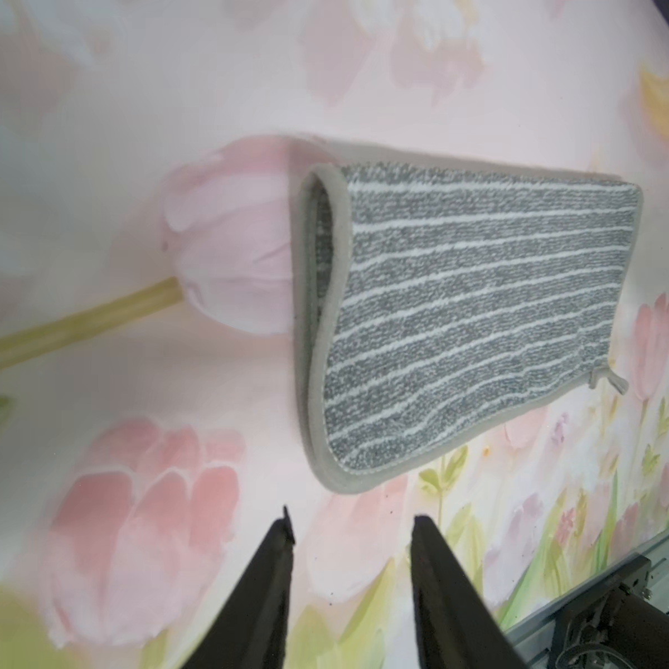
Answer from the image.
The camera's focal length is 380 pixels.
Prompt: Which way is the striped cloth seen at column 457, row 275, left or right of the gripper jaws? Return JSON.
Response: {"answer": "right"}

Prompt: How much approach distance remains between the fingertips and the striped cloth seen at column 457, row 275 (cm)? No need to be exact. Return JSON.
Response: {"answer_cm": 10}

